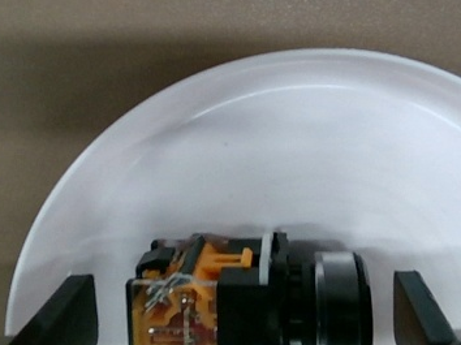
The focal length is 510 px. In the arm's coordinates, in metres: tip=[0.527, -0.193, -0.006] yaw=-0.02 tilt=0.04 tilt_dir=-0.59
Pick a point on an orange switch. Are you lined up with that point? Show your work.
Orange switch: pixel (250, 318)
Spot straight below the gripper: (244, 281)
Offset right in the image: about 0.002 m
Offset up in the image: about 0.004 m
Image right, in the arm's axes = (cos(yaw), sin(yaw)) = (cos(-0.02), sin(-0.02)) = (1.000, -0.020)
Image up, in the arm's axes = (-sin(yaw), cos(yaw)) = (0.020, 1.000)
Move = offset right * image right + offset up * image up = 0.002 * (1.000, -0.020) + 0.004 * (0.020, 1.000) = (0.002, 0.004) m
New position = tip + move = (0.527, -0.193) + (0.002, 0.004) = (0.529, -0.189) m
Length of the move = sqrt(0.002^2 + 0.004^2) = 0.004 m
Lined up (within 0.02 m)? 0.004 < 0.02, so yes
